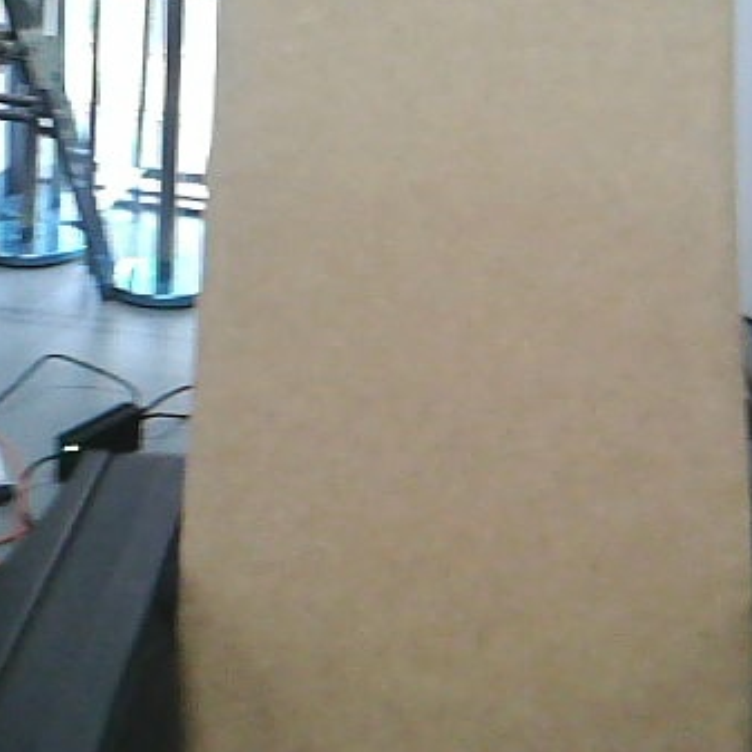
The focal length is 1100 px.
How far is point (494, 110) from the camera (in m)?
0.092
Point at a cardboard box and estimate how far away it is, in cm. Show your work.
Position in the image: (476, 166)
Edges: (208, 256), (735, 256)
Size in the image = 735 - 208 = 527 px
Physical size ~ 4.4 cm
Depth = focal length * physical size / size in the image = 1100 * 4.4 / 527 = 9.2 cm
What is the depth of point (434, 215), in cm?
9.1
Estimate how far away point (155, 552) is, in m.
0.086
